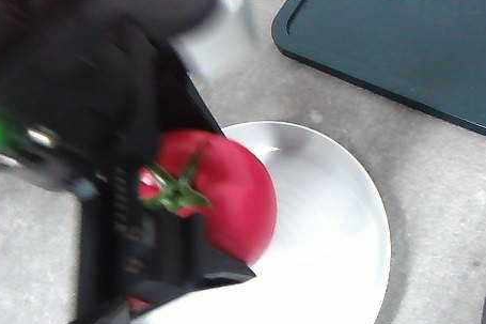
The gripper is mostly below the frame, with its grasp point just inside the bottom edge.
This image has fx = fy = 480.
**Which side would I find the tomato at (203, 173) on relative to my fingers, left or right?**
left

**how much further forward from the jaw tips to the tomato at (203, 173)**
3.3 inches

